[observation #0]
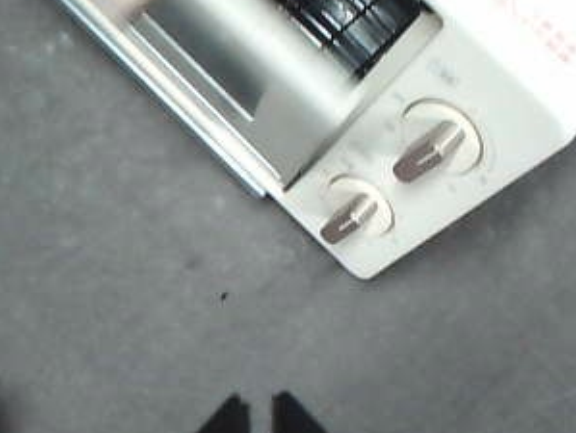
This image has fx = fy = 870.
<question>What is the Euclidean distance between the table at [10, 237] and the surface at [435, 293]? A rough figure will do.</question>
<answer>246 mm</answer>
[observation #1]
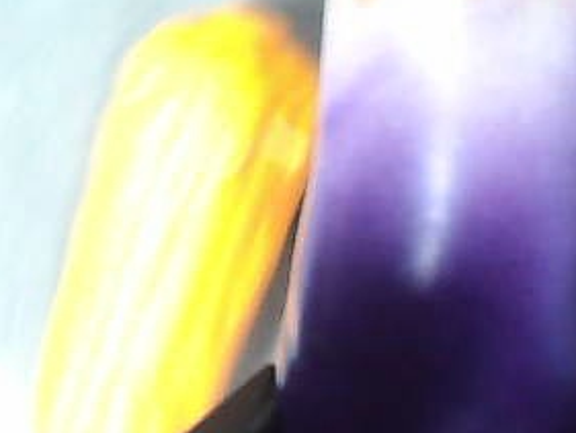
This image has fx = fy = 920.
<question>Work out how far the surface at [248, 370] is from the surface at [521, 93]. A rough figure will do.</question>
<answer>167 mm</answer>
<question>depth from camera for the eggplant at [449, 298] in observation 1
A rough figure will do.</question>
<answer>86 mm</answer>
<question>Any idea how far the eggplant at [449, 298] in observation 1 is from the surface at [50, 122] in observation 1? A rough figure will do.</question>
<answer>192 mm</answer>
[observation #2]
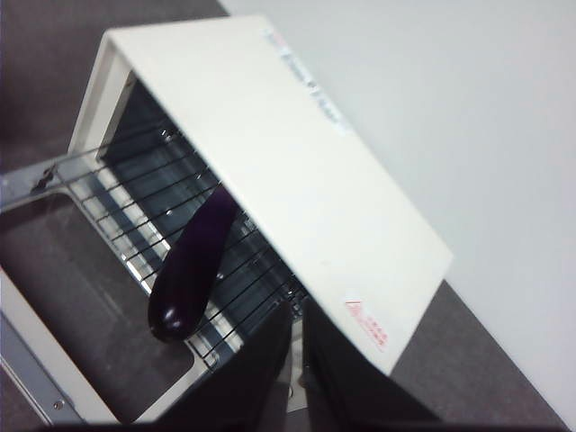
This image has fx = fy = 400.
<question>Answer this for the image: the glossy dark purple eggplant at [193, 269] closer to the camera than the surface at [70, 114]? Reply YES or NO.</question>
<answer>YES</answer>
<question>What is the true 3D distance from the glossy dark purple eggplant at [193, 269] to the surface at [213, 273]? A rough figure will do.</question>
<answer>25 mm</answer>
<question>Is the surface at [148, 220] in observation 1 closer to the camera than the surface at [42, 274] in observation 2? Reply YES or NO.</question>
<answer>YES</answer>
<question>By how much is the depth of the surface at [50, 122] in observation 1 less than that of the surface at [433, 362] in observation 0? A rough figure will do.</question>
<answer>243 mm</answer>
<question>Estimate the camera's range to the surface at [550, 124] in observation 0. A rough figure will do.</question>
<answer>321 mm</answer>
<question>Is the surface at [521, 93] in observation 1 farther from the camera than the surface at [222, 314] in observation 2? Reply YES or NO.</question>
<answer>NO</answer>
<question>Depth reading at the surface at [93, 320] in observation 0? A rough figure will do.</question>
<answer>433 mm</answer>
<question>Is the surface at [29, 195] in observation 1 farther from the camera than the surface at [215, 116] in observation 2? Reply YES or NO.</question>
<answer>NO</answer>
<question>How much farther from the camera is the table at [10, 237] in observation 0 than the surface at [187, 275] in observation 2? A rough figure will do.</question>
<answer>64 mm</answer>
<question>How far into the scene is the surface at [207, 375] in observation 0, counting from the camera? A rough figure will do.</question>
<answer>446 mm</answer>
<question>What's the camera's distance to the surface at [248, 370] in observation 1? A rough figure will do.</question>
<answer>243 mm</answer>
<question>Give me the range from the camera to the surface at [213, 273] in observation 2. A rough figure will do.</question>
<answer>395 mm</answer>
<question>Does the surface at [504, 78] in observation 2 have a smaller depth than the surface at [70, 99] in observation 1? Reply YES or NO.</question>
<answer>NO</answer>
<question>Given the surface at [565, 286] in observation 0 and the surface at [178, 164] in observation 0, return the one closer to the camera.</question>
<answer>the surface at [178, 164] in observation 0</answer>
